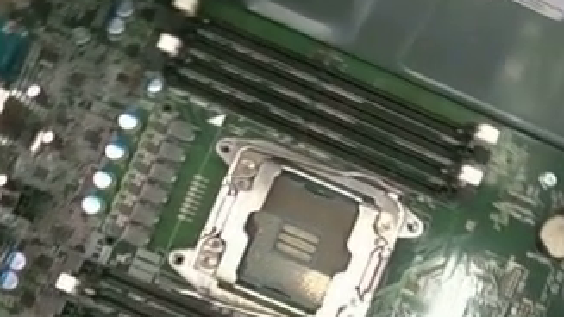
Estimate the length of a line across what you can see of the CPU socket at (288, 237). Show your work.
Real span ≈ 8.5 cm
Edges: (213, 208), (384, 274)
Span in pixels = √((384 - 213)² + (274 - 208)²) = 183 px
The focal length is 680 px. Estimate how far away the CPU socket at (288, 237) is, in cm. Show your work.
Distance = focal length × real span / span in pixels = 680 × 8.5 / 183 = 31.6 cm
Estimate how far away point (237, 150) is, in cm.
31.6
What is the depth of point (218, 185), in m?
0.317
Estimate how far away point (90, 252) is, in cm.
31.3
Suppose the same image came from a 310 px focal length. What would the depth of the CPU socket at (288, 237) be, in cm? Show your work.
Distance = focal length × real span / span in pixels = 310 × 8.5 / 183 = 14.4 cm
